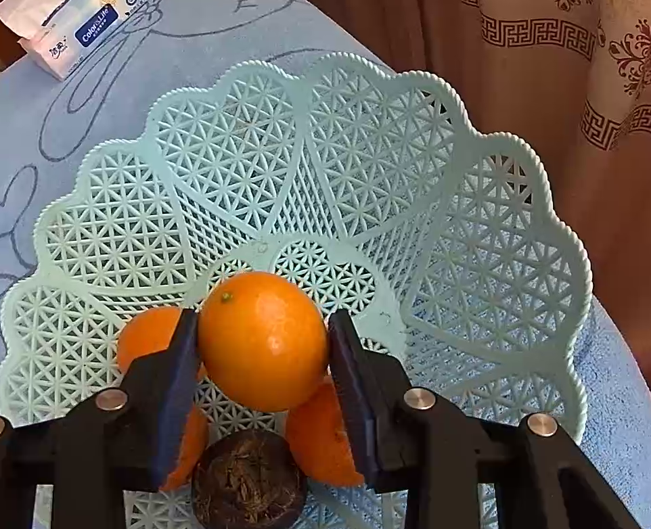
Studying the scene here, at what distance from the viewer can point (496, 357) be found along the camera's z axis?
127 millimetres

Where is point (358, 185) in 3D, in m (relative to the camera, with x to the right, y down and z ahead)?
(0.015, -0.034, 0.175)

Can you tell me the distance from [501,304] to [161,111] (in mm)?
162

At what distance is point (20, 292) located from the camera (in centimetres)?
14.6

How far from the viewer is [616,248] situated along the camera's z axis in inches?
22.39

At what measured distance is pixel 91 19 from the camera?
0.30 metres

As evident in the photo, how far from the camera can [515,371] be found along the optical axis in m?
0.12

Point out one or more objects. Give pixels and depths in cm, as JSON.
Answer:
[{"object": "dark brown fruit", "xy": [250, 488], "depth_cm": 11.8}, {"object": "mint lattice basket", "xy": [503, 248], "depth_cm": 13.1}]

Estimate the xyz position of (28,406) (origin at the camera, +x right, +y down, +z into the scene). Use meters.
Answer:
(-0.117, 0.062, 0.130)

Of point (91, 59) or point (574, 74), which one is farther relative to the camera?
point (574, 74)

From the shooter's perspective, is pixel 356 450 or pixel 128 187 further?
pixel 128 187

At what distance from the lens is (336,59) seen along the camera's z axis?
0.15 metres

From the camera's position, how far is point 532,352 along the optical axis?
0.11 metres

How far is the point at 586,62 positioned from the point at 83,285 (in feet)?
2.31

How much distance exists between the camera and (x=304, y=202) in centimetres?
18.8

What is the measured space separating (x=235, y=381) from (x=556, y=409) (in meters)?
0.09

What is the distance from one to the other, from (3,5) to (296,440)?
0.43 m

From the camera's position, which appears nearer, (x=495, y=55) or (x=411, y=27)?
(x=495, y=55)
